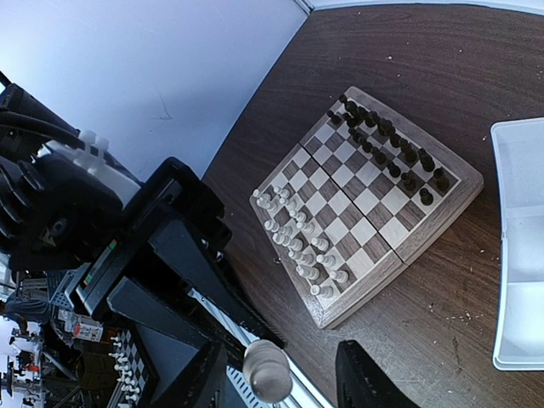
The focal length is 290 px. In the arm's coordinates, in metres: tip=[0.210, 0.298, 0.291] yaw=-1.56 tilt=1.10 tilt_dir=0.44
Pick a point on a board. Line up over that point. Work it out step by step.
Board: at (378, 227)
Where the gripper would land: (280, 356)
Gap right in the picture ≈ -0.041 m (as if seen from straight overhead; perspective puts the point's pixel right of the landing spot)
Gap up in the picture ≈ 0.150 m
Picture right, in the arm's axes = (cos(yaw), sin(yaw)) = (cos(-1.56), sin(-1.56)) = (0.011, -1.000)
Picture up, in the arm's axes = (-sin(yaw), cos(yaw)) = (1.000, 0.011)
Move = gap right × picture right + gap up × picture up = -0.041 × (0.011, -1.000) + 0.150 × (1.000, 0.011) = (0.150, 0.043) m
Target = tip + move = (0.210, 0.298) + (0.150, 0.043) = (0.360, 0.341) m
Length of the move = √(0.150² + 0.043²) = 0.156 m
Lined up to begin with (within 0.02 m)? 0.156 ≥ 0.02, so no
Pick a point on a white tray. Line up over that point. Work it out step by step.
White tray: at (518, 139)
Where the gripper would land: (280, 356)
Gap right in the picture ≈ 0.171 m
Gap up in the picture ≈ 0.189 m
Picture right, in the arm's axes = (cos(yaw), sin(yaw)) = (cos(-1.56), sin(-1.56)) = (0.011, -1.000)
Picture up, in the arm's axes = (-sin(yaw), cos(yaw)) = (1.000, 0.011)
Move = gap right × picture right + gap up × picture up = 0.171 × (0.011, -1.000) + 0.189 × (1.000, 0.011) = (0.191, -0.169) m
Target = tip + move = (0.210, 0.298) + (0.191, -0.169) = (0.401, 0.129) m
Length of the move = √(0.191² + (-0.169)²) = 0.255 m
Lined up to begin with (within 0.02 m)? 0.255 ≥ 0.02, so no
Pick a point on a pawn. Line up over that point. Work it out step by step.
Pawn: at (409, 182)
Where the gripper would land: (280, 356)
Gap right in the picture ≈ 0.017 m
Gap up in the picture ≈ 0.186 m
Picture right, in the arm's axes = (cos(yaw), sin(yaw)) = (cos(-1.56), sin(-1.56)) = (0.011, -1.000)
Picture up, in the arm's axes = (-sin(yaw), cos(yaw)) = (1.000, 0.011)
Move = gap right × picture right + gap up × picture up = 0.017 × (0.011, -1.000) + 0.186 × (1.000, 0.011) = (0.186, -0.015) m
Target = tip + move = (0.210, 0.298) + (0.186, -0.015) = (0.396, 0.283) m
Length of the move = √(0.186² + (-0.015)²) = 0.187 m
Lined up to begin with (within 0.02 m)? 0.187 ≥ 0.02, so no
